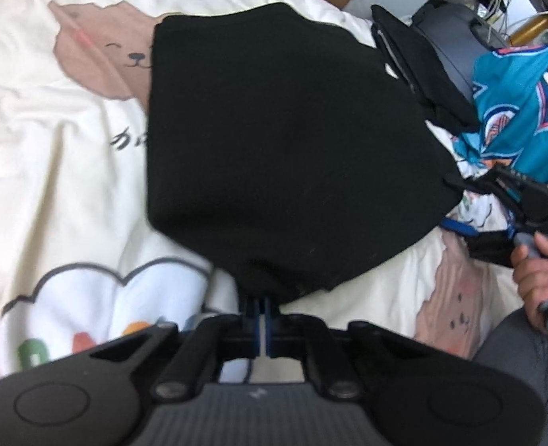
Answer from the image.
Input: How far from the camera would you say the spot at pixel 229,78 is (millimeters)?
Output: 215 millimeters
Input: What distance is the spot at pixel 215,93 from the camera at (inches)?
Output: 8.1 inches
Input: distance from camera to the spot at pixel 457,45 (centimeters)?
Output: 62.5 centimeters
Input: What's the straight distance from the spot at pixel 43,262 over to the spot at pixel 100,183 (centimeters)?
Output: 6.3 centimeters
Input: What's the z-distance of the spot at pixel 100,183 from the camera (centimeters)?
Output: 16.6 centimeters
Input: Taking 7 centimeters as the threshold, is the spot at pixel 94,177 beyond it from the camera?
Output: Yes
